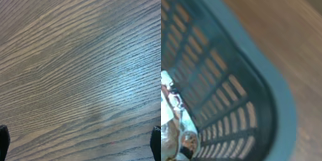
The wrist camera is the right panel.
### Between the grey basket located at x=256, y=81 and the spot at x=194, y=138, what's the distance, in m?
Somewhere around 0.234m.

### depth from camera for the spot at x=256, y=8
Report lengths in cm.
64.3cm or so.

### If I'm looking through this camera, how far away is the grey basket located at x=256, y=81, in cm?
I'd say 25.3cm.

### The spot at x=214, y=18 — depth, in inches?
Around 10.1in.

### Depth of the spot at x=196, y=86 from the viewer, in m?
About 0.378m from the camera.

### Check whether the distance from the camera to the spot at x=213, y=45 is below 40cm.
Yes

